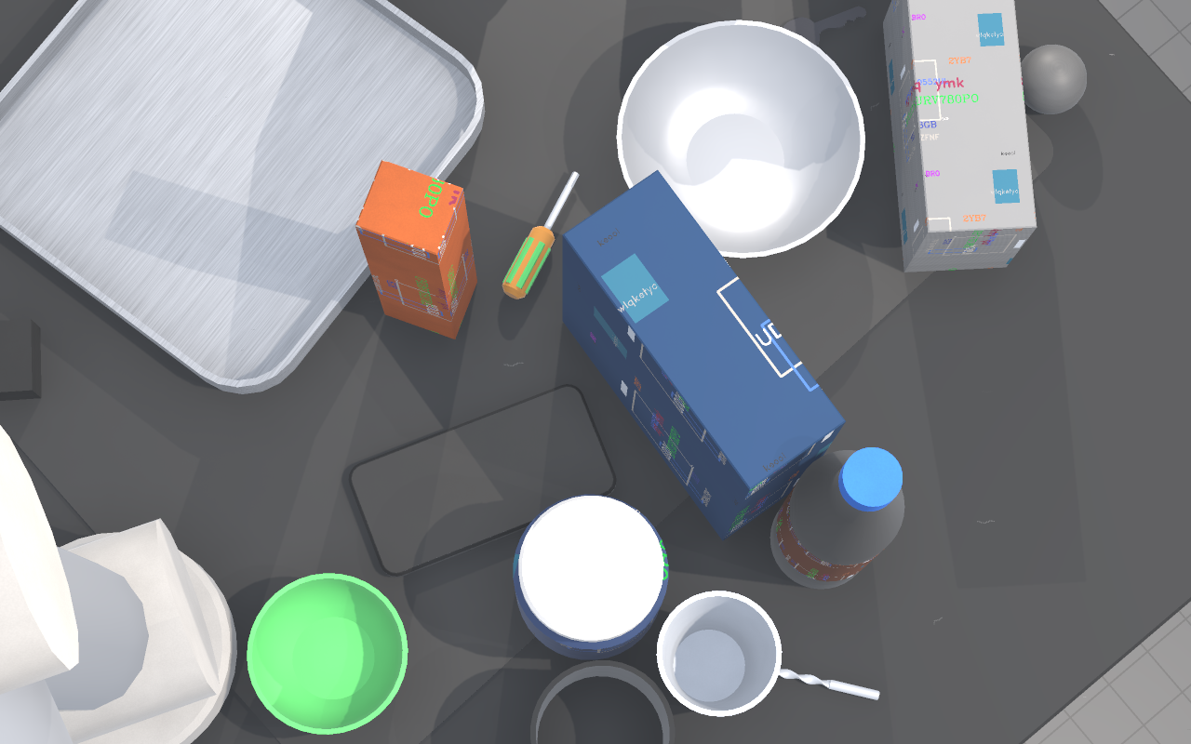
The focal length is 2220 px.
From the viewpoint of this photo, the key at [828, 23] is 139 centimeters away.
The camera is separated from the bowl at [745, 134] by 137 centimeters.
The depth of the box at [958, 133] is 128 centimeters.
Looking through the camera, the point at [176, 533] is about 132 centimeters away.
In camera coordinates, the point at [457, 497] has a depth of 132 centimeters.
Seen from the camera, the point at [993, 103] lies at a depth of 129 centimeters.
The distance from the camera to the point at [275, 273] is 135 centimeters.
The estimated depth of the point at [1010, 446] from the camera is 134 centimeters.
